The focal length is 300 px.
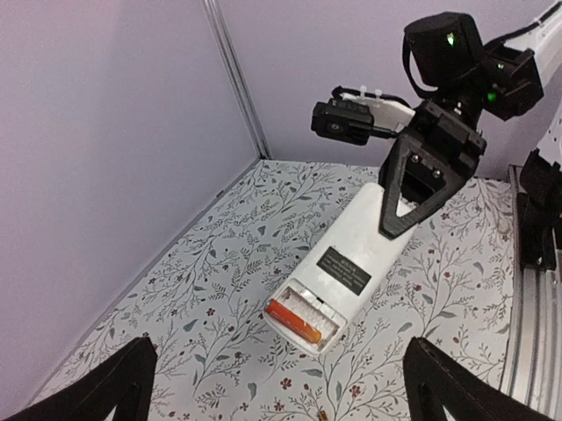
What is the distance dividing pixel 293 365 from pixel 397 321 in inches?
6.43

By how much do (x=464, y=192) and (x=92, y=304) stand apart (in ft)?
2.805

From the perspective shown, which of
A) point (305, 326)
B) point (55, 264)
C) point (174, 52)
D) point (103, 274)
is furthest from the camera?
point (174, 52)

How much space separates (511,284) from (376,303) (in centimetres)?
22.8

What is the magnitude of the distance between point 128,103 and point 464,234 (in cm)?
74.2

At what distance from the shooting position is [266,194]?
0.763m

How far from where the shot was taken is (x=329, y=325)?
0.622 ft

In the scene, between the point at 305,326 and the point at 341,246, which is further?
the point at 341,246

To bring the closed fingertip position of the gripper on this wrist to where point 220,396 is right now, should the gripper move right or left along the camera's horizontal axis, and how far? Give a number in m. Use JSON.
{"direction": "left", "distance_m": 0.084}

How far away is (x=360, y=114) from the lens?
0.241m

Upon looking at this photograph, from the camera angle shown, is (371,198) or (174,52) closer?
(371,198)

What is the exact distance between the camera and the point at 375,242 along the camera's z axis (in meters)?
0.205

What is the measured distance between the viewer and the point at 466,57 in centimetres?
21.5

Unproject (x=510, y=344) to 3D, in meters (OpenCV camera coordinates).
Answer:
(0.319, 0.190, 0.296)

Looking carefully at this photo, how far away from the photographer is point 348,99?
24.7cm

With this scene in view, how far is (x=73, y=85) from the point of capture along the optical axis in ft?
1.563

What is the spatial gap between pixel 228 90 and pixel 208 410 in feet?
2.612

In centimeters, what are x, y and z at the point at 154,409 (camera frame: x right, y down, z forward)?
(-19.5, 31.9, 36.9)

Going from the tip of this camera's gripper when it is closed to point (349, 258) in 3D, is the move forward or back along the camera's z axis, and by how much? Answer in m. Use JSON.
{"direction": "forward", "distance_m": 0.108}

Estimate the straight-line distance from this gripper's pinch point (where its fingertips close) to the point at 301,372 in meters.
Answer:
0.337

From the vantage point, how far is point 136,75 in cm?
59.2

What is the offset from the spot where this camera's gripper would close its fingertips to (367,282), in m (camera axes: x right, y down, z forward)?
(0.061, 0.000, 0.102)

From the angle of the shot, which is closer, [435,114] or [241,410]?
[435,114]

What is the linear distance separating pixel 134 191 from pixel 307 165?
0.458 meters

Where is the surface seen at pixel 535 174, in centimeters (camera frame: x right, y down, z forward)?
(39.9, -5.0, 34.5)

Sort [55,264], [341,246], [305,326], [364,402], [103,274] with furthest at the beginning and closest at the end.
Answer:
1. [103,274]
2. [55,264]
3. [364,402]
4. [341,246]
5. [305,326]

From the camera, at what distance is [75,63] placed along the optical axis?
0.468 meters
